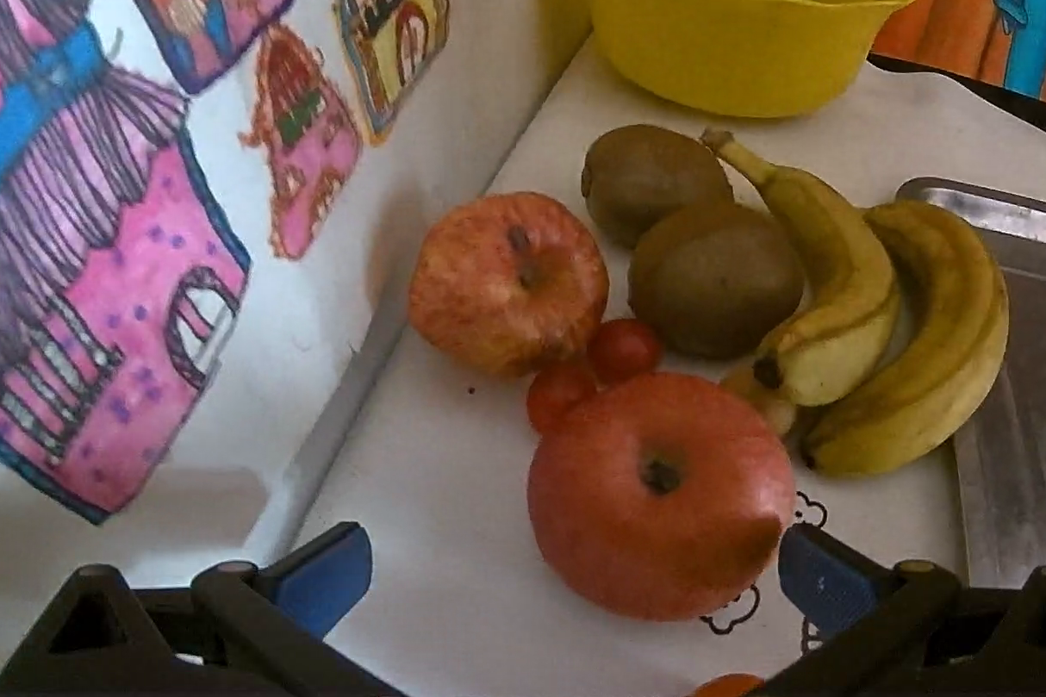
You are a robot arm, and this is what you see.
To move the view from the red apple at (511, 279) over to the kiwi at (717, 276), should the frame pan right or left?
right
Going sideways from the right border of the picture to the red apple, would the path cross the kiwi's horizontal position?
yes
